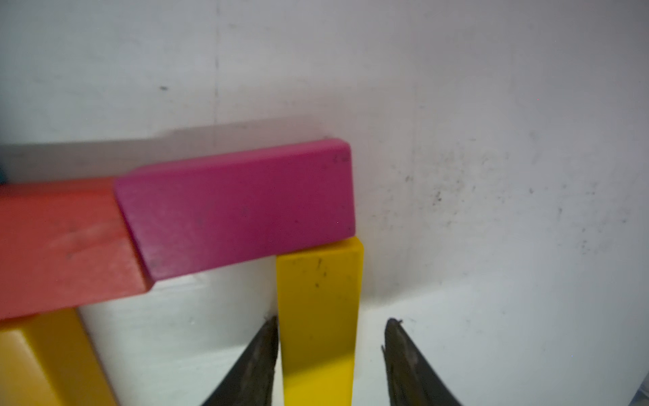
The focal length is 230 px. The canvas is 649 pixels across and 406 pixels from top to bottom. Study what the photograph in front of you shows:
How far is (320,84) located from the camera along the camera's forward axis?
0.066 m

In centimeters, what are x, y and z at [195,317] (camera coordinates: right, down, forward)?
(-4.6, 3.9, 8.2)

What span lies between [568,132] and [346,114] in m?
0.100

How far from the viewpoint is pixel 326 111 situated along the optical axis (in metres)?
0.069

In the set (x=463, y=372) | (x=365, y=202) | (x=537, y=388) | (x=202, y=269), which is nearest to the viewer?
(x=202, y=269)

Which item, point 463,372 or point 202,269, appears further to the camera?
point 463,372

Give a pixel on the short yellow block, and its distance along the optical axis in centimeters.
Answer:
(318,298), 7.4 centimeters

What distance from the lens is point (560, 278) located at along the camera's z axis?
131 mm

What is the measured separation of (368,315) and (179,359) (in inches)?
3.05

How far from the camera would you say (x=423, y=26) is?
6.8 centimetres

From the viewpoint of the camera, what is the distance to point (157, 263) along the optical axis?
0.057m

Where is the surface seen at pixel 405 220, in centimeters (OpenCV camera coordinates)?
(3.3, 0.7, 9.1)

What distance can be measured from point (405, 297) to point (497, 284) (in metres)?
0.054

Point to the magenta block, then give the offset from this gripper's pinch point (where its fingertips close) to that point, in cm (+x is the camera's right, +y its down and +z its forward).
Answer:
(238, 207), offset (-2.2, -5.0, -3.7)

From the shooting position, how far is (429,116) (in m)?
0.078

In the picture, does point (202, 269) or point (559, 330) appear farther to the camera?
point (559, 330)

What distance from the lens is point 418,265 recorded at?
0.100 metres

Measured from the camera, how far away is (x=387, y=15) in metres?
0.065

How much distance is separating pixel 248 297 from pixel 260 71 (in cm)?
7.1

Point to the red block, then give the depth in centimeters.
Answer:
(60, 242), 5.1 centimeters
